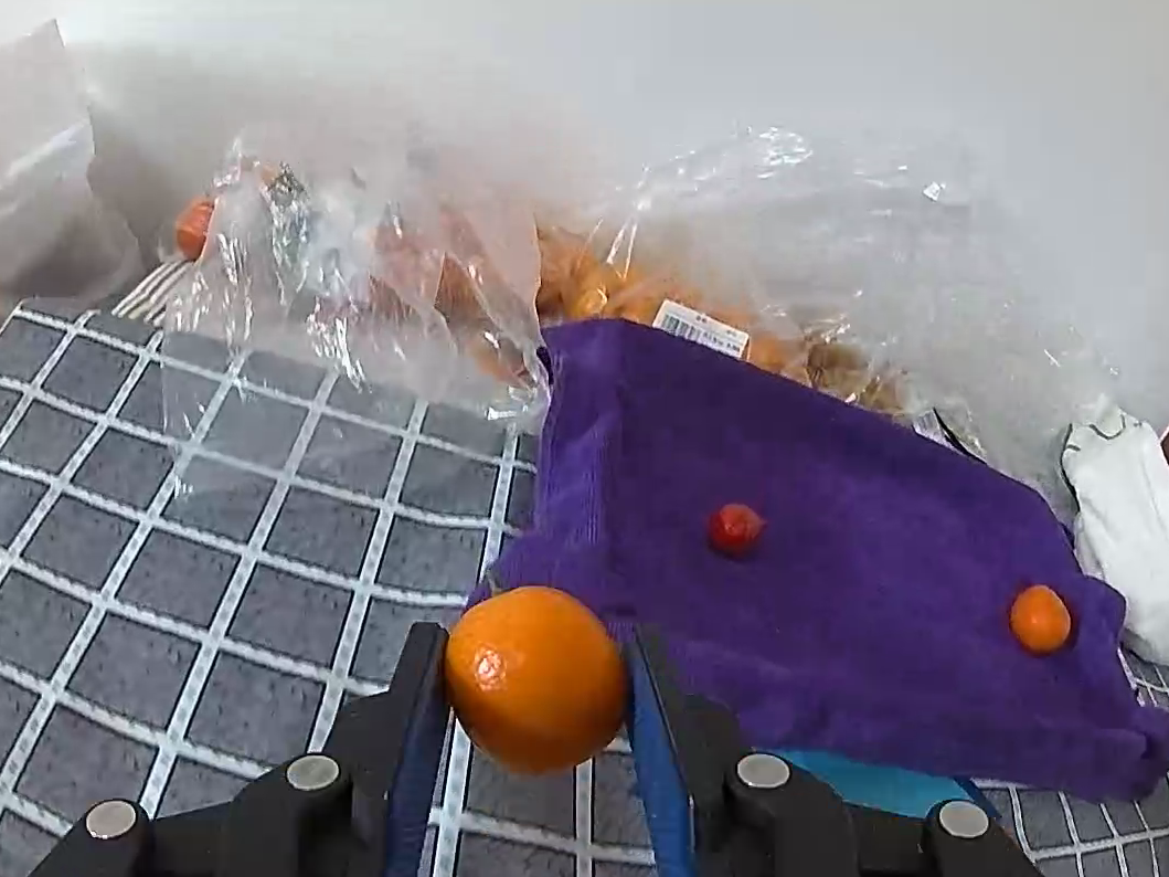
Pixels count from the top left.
Q: From the camera's angle, does the orange located at (535,673) head right if it's pushed away from the small red fruit located at (732,529)?
A: no
Q: Which side of the small red fruit located at (732,529), right or left in the camera view, faces away from the orange located at (535,673)?
A: right
